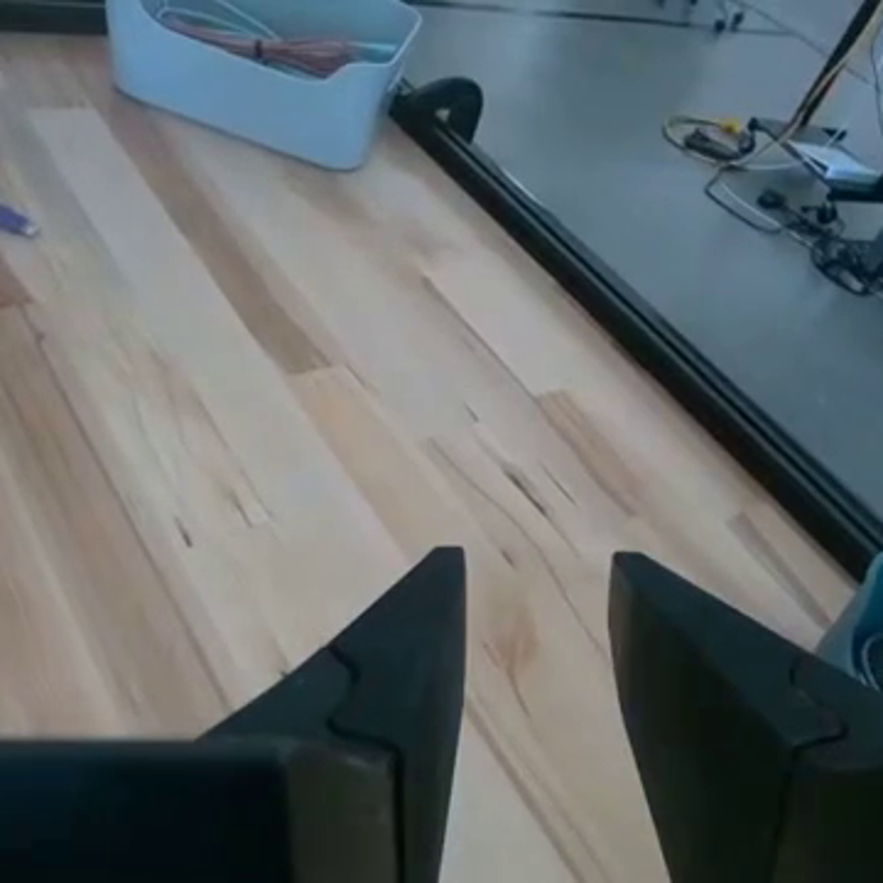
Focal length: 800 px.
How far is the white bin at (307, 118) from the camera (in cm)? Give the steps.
True size ~ 19.2 cm
Edges: (116, 84), (396, 84)
Size in the image = 396 - 116 = 280 px
Depth = focal length * true size / size in the image = 800 * 19.2 / 280 = 54.9 cm
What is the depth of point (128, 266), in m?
0.433
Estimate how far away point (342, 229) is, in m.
0.522
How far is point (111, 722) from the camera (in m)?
0.271
